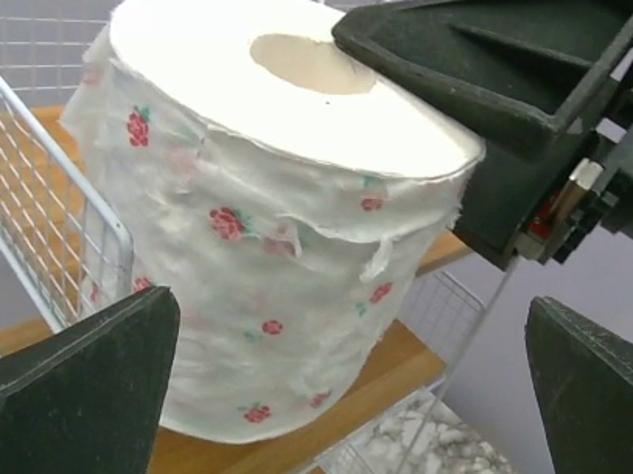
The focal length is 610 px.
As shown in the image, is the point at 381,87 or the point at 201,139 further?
the point at 381,87

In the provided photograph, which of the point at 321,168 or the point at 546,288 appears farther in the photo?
the point at 546,288

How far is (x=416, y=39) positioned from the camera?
0.18 metres

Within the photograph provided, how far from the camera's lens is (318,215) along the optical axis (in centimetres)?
14.7

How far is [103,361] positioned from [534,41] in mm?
147

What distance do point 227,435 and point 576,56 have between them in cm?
16.0

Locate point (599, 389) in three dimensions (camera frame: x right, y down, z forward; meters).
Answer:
(0.051, 0.028, 0.105)

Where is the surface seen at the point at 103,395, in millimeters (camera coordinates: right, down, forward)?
(-36, 27, 108)

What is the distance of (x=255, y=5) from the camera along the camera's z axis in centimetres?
20.0

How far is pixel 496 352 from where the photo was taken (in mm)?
745

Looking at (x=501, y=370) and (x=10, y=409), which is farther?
(x=501, y=370)

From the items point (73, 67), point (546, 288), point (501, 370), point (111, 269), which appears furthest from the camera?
point (501, 370)

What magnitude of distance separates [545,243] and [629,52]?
0.230 ft

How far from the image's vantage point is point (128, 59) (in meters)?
0.15

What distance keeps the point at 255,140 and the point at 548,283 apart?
0.60 m

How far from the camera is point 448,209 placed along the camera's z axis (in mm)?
164

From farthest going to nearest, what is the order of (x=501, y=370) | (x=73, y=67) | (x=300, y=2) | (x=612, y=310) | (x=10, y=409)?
(x=501, y=370) → (x=612, y=310) → (x=73, y=67) → (x=300, y=2) → (x=10, y=409)

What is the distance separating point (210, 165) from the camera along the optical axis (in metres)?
0.14

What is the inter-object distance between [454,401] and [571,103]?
71.8 cm

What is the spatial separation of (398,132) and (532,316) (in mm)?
58

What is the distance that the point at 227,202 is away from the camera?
0.15 meters

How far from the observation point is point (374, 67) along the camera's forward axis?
18.6 centimetres

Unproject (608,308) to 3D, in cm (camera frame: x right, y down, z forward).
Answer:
(31.2, 7.6, 62.4)
